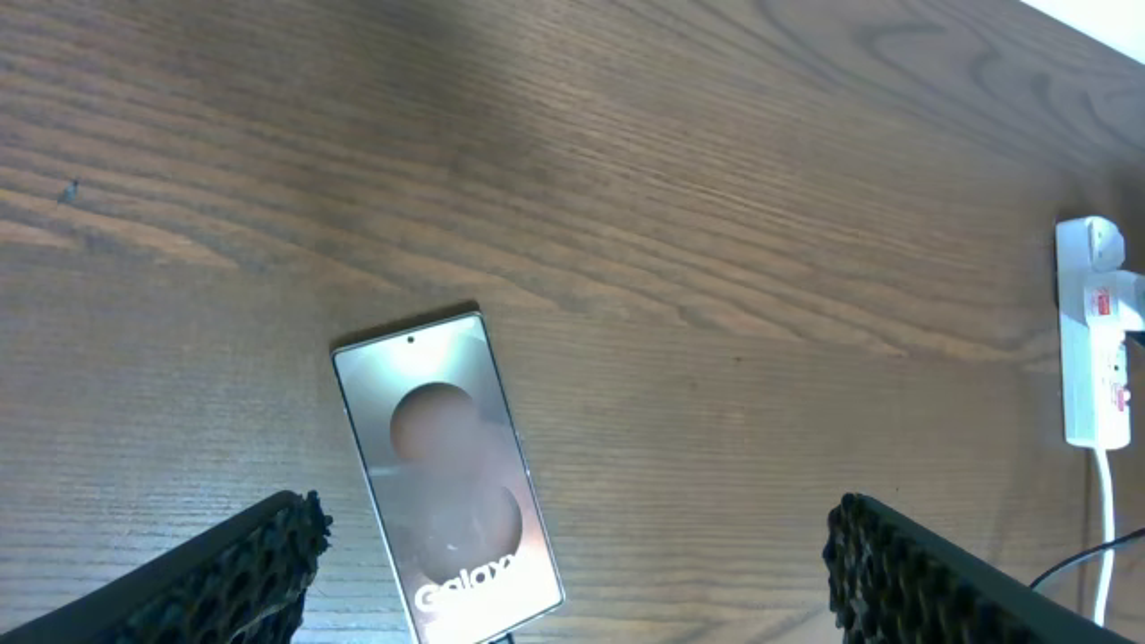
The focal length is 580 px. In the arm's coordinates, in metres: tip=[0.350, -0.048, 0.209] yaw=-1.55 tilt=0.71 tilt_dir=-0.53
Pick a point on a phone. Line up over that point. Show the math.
Phone: pixel (423, 394)
Where the gripper would land: (400, 442)
Offset right in the image ≈ 0.009 m
Offset up in the image ≈ 0.024 m
Image right, in the arm's axes = (cos(yaw), sin(yaw)) = (cos(-1.55), sin(-1.55)) = (0.021, -1.000)
Image up, in the arm's axes = (-sin(yaw), cos(yaw)) = (1.000, 0.021)
Move = offset right × image right + offset up × image up = 0.009 × (0.021, -1.000) + 0.024 × (1.000, 0.021) = (0.024, -0.008) m
Goal = tip + move = (0.350, -0.048) + (0.024, -0.008) = (0.374, -0.056) m
Length of the move = √(0.024² + (-0.008)²) = 0.025 m
Lined up before the move (within 0.02 m)? 0.025 ≥ 0.02, so no
